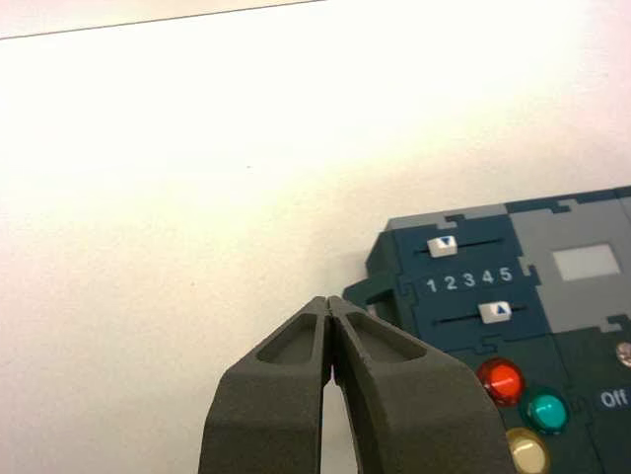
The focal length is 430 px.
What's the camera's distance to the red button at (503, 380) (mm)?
294

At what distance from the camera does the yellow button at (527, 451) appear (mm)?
280

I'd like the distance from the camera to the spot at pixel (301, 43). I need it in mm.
526

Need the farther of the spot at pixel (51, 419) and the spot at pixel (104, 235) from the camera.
spot at pixel (104, 235)

